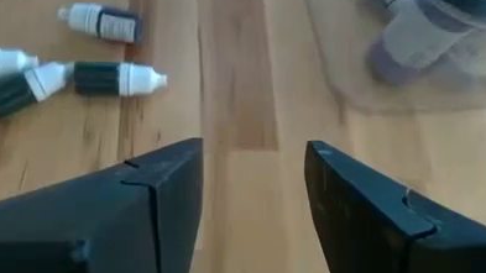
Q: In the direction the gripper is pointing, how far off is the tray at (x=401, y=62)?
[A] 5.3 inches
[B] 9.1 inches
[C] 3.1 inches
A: A
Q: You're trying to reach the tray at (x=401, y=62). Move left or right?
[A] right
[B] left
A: A
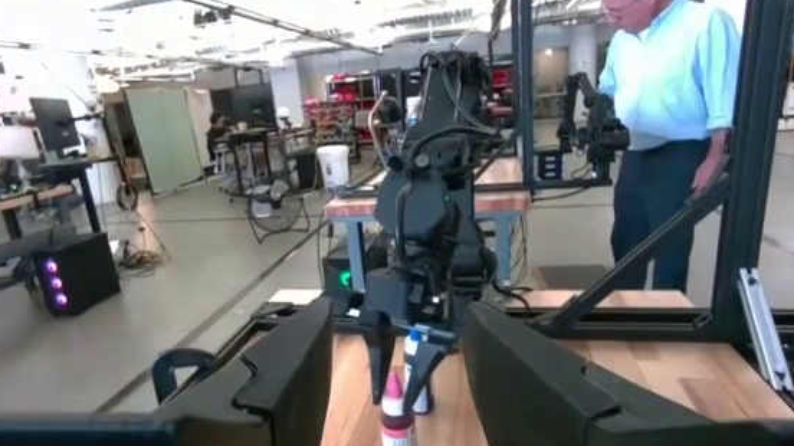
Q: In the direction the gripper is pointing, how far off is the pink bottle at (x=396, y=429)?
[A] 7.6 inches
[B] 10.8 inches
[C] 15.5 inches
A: B
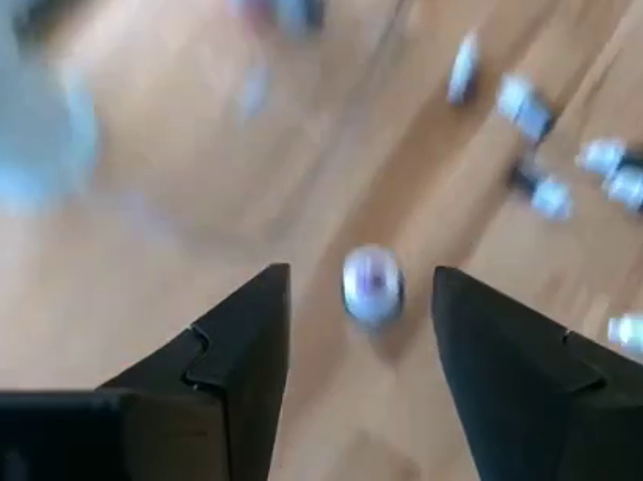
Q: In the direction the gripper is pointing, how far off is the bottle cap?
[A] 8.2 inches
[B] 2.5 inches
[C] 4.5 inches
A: A
